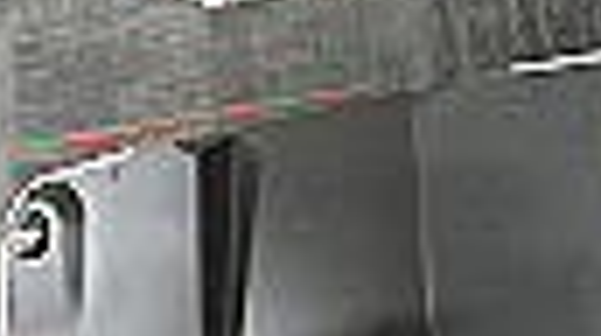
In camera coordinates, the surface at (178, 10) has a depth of 871 millimeters.
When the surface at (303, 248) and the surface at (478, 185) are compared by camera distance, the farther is the surface at (303, 248).
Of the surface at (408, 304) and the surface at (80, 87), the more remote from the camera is the surface at (80, 87).
